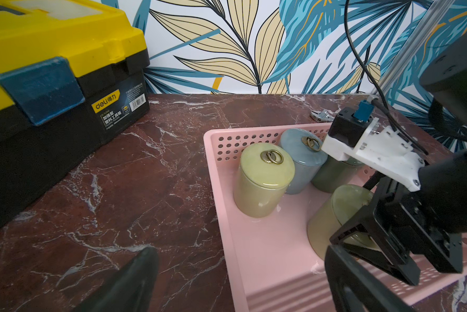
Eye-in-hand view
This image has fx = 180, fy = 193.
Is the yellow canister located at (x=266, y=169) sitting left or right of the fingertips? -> Right
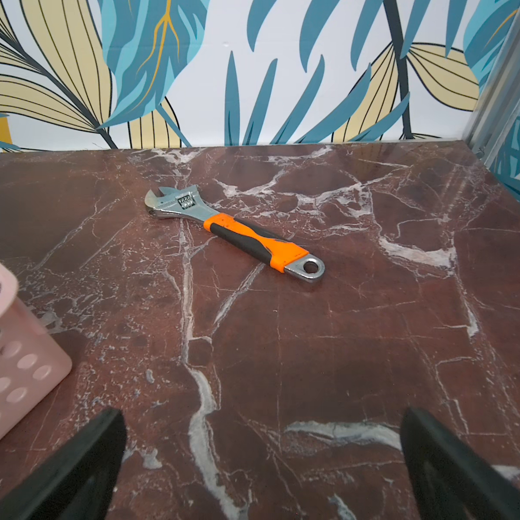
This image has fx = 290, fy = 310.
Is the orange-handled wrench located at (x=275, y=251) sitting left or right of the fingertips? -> Right
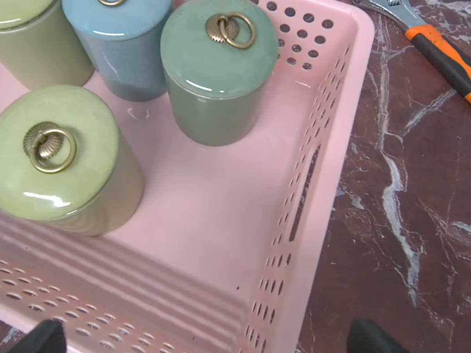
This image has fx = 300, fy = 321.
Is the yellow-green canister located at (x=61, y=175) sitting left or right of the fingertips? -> Left
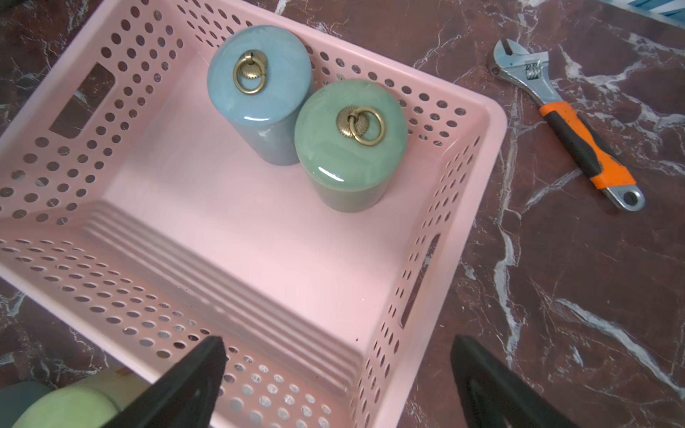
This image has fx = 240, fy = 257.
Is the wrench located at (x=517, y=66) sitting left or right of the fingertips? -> Right
